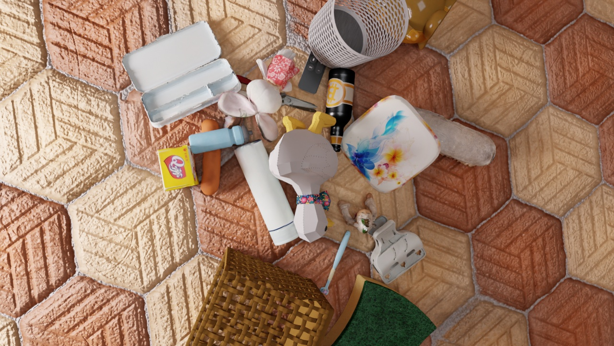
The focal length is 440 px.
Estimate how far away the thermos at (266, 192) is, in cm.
96.0
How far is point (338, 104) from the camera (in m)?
0.958
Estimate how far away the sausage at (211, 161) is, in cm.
95.1
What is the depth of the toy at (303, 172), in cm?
91.9
